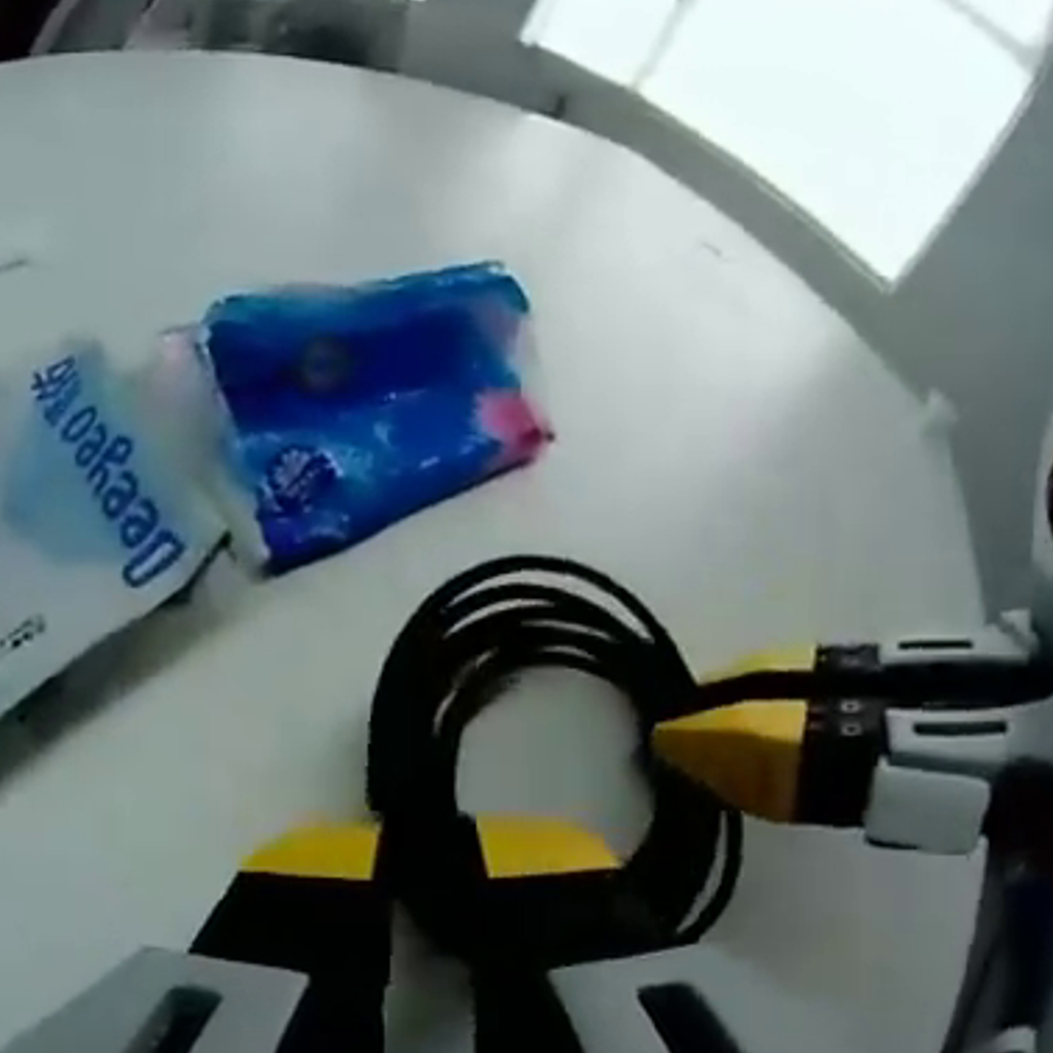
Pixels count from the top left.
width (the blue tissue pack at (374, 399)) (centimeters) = 7.4
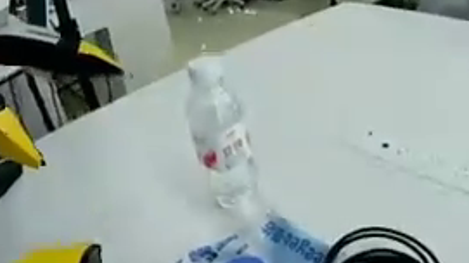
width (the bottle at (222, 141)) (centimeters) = 5.7
